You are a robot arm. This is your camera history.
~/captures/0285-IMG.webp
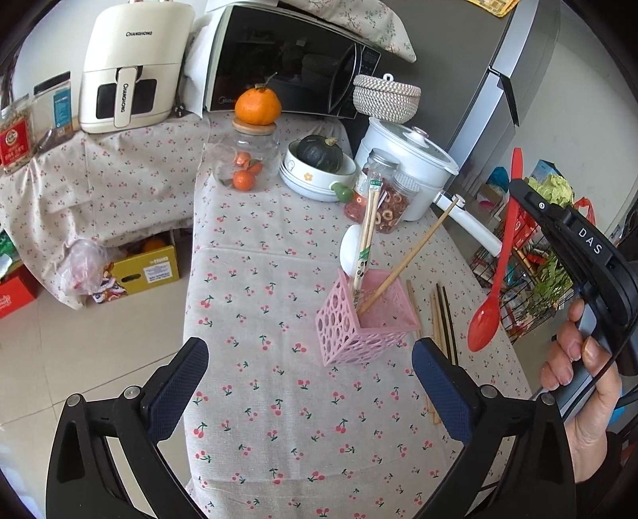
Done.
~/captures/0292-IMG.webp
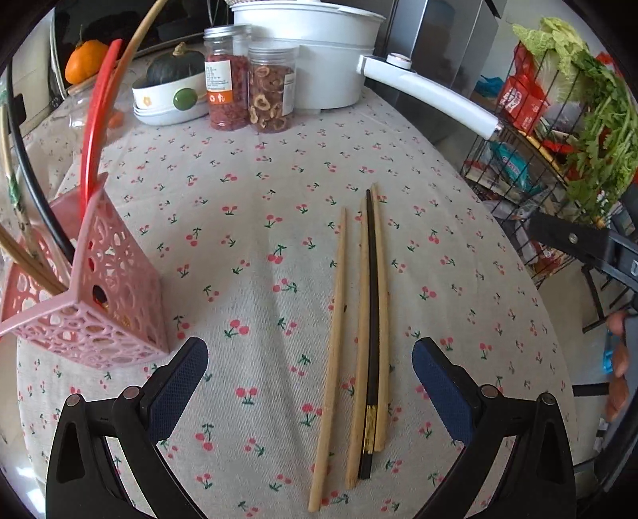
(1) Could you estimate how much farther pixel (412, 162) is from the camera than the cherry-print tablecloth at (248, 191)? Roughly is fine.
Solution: 62 millimetres
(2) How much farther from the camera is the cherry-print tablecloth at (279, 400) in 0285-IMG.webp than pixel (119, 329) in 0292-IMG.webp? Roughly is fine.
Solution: 140 millimetres
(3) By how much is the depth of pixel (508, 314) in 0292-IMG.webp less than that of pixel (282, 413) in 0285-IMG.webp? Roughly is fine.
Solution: 43 millimetres
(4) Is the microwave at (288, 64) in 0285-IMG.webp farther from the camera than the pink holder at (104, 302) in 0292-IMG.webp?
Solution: Yes
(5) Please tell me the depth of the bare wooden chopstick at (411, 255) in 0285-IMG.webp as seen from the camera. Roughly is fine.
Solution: 253 millimetres
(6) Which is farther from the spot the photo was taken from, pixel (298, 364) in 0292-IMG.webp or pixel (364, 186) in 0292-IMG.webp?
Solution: Pixel (364, 186) in 0292-IMG.webp
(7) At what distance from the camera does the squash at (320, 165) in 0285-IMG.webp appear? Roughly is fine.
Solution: 443 millimetres
